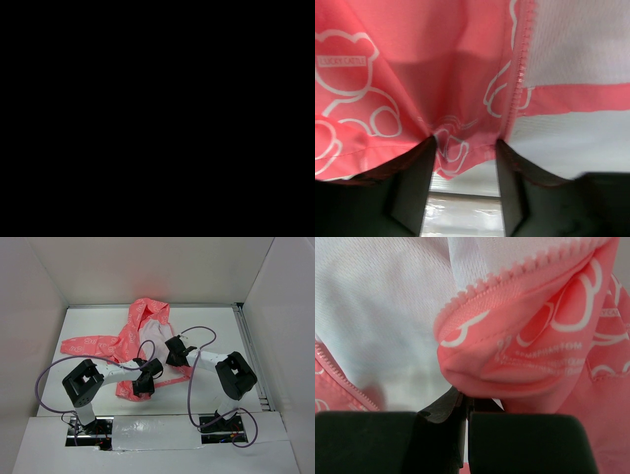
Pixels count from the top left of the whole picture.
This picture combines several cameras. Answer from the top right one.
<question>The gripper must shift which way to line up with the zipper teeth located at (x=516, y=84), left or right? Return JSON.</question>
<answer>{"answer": "right"}</answer>
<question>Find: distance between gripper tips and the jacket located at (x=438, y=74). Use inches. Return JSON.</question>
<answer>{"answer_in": 2.4}</answer>
